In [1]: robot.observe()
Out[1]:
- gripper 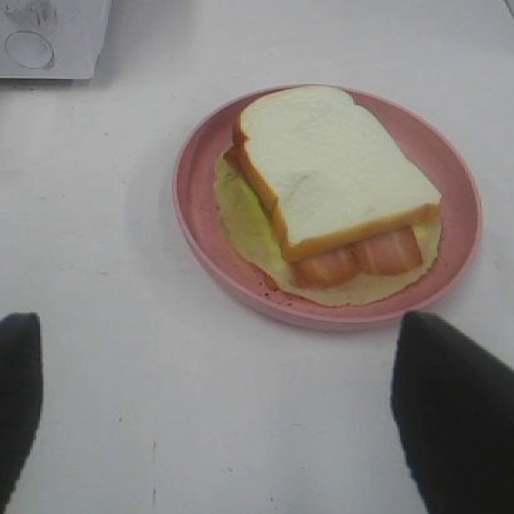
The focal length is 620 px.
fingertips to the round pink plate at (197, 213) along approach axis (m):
0.31
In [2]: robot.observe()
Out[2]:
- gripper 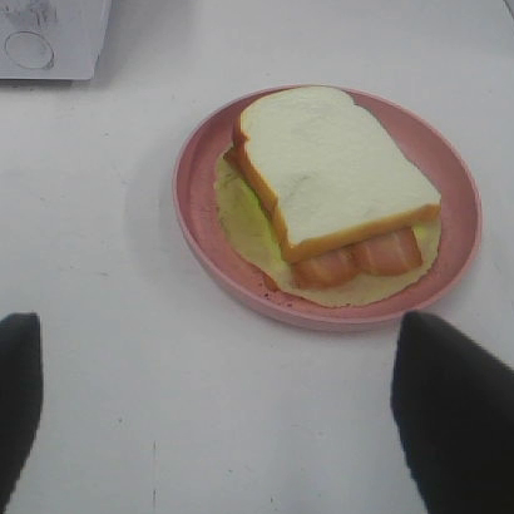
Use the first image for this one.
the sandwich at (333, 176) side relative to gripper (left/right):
right
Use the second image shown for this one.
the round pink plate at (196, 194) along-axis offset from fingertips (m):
0.32
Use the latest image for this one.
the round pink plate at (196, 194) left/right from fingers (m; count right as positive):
-0.01
